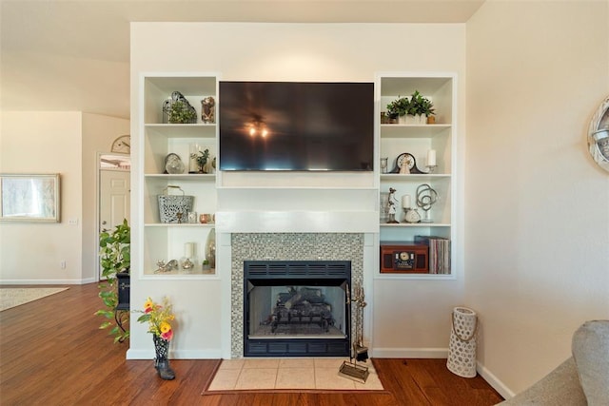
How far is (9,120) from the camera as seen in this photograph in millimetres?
4250

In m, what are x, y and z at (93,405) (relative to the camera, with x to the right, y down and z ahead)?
(-1.34, 1.29, 1.70)

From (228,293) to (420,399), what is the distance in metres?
1.54

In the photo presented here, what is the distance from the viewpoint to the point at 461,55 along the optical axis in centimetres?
221

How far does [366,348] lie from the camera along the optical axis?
211cm

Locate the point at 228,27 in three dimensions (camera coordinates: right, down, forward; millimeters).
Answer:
(-619, -1441, 2197)

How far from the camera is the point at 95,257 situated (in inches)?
176

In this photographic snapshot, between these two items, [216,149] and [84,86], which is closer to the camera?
[216,149]

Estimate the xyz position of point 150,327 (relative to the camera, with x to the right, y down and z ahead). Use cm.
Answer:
(-115, 93, 201)

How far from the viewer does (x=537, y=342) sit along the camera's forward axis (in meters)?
1.53

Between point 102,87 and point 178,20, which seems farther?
point 102,87

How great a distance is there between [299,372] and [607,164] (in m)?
2.15

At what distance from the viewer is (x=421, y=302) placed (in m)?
2.22

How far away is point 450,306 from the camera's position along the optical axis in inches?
87.1

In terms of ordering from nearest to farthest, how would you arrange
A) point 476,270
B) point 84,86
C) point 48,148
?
point 476,270 → point 84,86 → point 48,148

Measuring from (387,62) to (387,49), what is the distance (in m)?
0.10

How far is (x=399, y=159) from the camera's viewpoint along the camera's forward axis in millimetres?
2385

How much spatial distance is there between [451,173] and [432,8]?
1267 mm

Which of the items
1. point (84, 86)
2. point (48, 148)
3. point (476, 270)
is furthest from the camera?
point (48, 148)

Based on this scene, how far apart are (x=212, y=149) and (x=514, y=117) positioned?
2.31 meters

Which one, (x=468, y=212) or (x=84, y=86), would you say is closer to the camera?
(x=468, y=212)

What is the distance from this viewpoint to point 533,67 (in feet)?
5.15

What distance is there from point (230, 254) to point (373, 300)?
1240 millimetres
